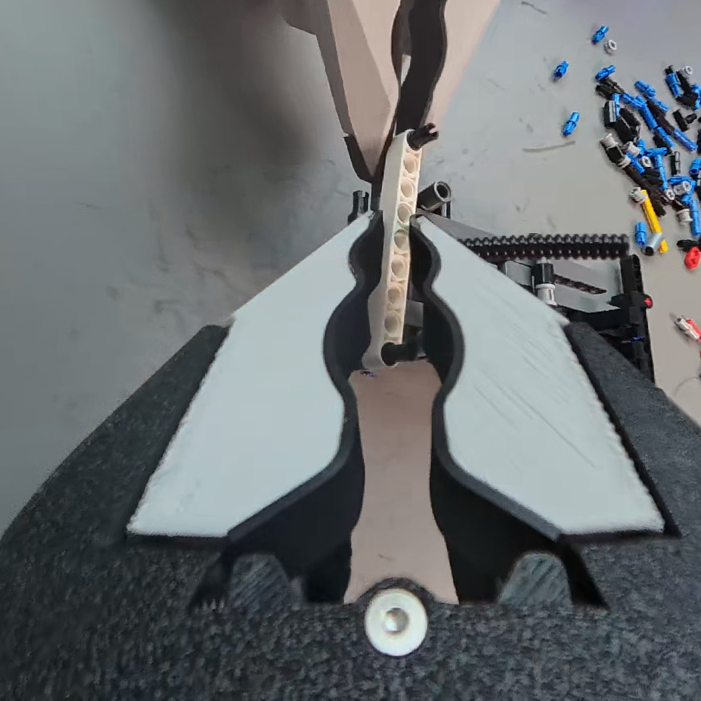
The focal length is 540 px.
### How far away from the viewer does the surface at (7, 129) sit? Answer in a sentence.
The estimated depth of the surface at (7, 129) from the camera is 17 cm.

### Estimate depth: the surface at (143, 175). Tell me briefly.
The depth of the surface at (143, 175) is 19 cm.

### Estimate depth: the surface at (547, 285). Answer in a sentence.
By my estimate, the surface at (547, 285) is 18 cm from the camera.

### how much behind the surface at (306, 461) is the surface at (112, 259)
Answer in a sentence.
The surface at (112, 259) is farther from the camera than the surface at (306, 461) by 10 cm.

